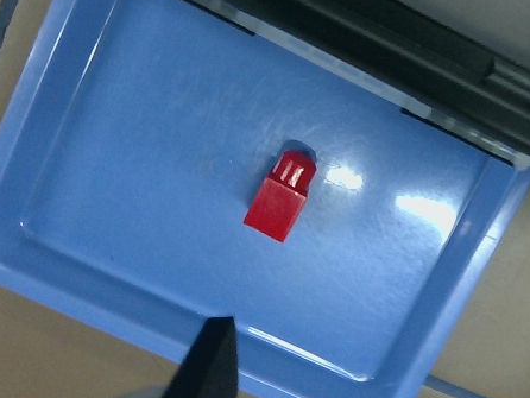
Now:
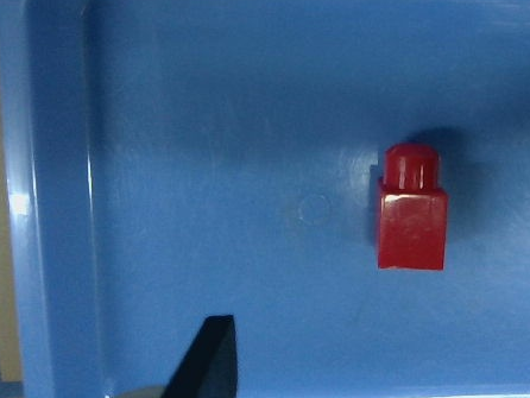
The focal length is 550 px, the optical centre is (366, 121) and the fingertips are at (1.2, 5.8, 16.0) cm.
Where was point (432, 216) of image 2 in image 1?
[292, 206]
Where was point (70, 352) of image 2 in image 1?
[15, 181]
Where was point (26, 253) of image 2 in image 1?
[21, 101]
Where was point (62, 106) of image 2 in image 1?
[90, 18]
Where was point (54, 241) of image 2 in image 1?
[41, 102]
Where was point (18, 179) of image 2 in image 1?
[39, 50]
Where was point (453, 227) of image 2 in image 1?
[304, 220]
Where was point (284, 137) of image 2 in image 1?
[224, 111]
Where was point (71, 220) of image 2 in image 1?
[59, 95]
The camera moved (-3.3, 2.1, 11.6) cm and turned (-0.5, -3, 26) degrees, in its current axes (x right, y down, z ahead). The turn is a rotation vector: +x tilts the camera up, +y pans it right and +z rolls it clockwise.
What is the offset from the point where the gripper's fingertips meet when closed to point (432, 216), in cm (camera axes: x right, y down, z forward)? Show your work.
Same point in image 1: (292, 206)
Lens distortion: small
With the camera's turn undone = (292, 206) rotated by (0.5, 3, -26) degrees = (364, 218)
Parallax in x = 364 - 432 = -68 px
Pixels from centre = 364 - 366 = -2 px
Depth = (focal length · move right - pixels from centre · move ahead) / parallax = (550 · (-3.3) - (-2) · 11.6) / (-68) = (-1815 - (-23.2)) / (-68) = -1791.8 / (-68) = 26.3 cm
Right of the camera = (x - centre x) · depth / focal length = (432 - 366) · 26.3 / 550 = 3.2 cm
Down from the camera = (y - centre y) · depth / focal length = (216 - 121) · 26.3 / 550 = 4.5 cm
Offset = (right, down, depth) - fingertips = (3.2, 4.5, 26.3) - (1.2, 5.8, 16.0) = (2.0, -1.3, 10.3) cm
Between the fingers? no
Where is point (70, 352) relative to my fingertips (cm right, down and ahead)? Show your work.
Same point in image 1: (15, 181)
Lens distortion: small
With the camera's turn undone = (15, 181) rotated by (0.5, 3, -26) degrees = (112, 312)
Parallax in x = 112 - 70 = 42 px
Pixels from centre = 112 - 366 = -254 px
Depth = (focal length · move right - pixels from centre · move ahead) / parallax = (550 · (-3.3) - (-254) · 11.6) / 42 = (-1815 - (-2946.4)) / 42 = 1131.4 / 42 = 26.9 cm
Right of the camera = (x - centre x) · depth / focal length = (70 - 366) · 26.9 / 550 = -14.5 cm
Down from the camera = (y - centre y) · depth / focal length = (352 - 121) · 26.9 / 550 = 11.3 cm
Offset = (right, down, depth) - fingertips = (-14.5, 11.3, 26.9) - (1.2, 5.8, 16.0) = (-15.7, 5.5, 10.9) cm
Between the fingers? no
